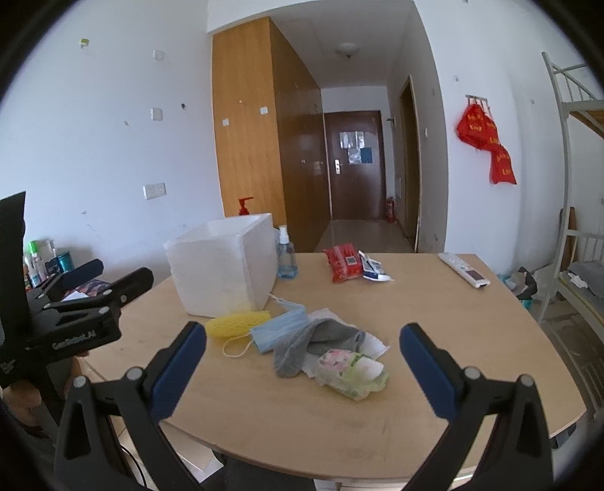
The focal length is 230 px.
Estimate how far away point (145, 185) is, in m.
1.10
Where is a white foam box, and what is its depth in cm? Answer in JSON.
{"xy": [225, 277], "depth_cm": 37.6}
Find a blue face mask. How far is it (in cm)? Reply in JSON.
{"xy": [281, 330], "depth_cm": 33.5}
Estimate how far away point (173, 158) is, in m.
1.31
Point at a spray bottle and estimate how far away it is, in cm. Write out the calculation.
Position in the image: (287, 257)
Edge pixels: (287, 226), (287, 278)
Span in pixels = 278 − 226 = 52 px
True span ≈ 12.6 cm
Depth = focal length × true span ÷ span in pixels = 230 × 12.6 ÷ 52 = 55.7 cm
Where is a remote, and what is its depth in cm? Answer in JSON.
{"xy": [468, 270], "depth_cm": 44.8}
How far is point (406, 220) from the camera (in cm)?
287.3
